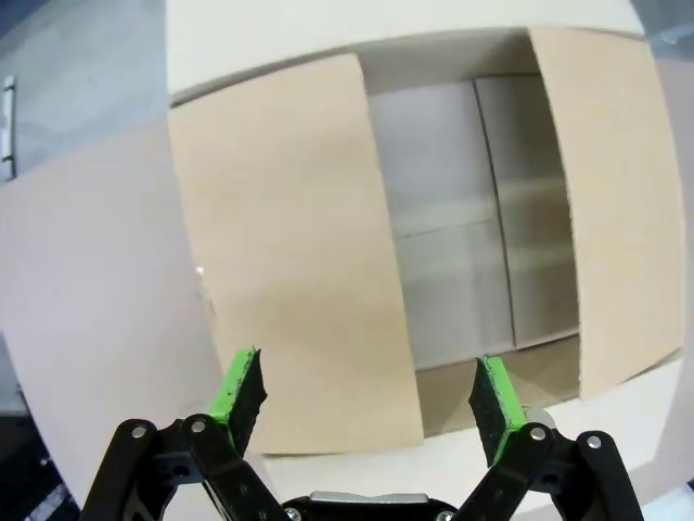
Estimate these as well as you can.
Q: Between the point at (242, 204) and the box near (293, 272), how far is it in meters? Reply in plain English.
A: Measured point to point, the box near (293, 272) and the point at (242, 204) are 0.047 metres apart.
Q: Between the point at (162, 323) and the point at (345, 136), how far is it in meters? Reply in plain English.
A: Measured in 3D, the distance from the point at (345, 136) to the point at (162, 323) is 0.250 metres.
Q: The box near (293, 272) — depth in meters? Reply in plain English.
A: The box near (293, 272) sits 0.212 metres from the camera.
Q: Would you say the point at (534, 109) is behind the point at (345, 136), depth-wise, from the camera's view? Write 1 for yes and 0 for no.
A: 1
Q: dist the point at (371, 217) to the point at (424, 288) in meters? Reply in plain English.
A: In the real scene, the point at (371, 217) and the point at (424, 288) are separated by 0.118 metres, point to point.
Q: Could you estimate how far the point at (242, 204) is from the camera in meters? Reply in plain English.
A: The point at (242, 204) appears at a camera distance of 0.210 metres.
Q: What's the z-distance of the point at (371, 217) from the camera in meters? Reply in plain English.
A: The camera depth at the point at (371, 217) is 0.203 metres.
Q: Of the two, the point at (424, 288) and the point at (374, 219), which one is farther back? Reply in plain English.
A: Of the point at (424, 288) and the point at (374, 219), the one sitting further away is the point at (424, 288).
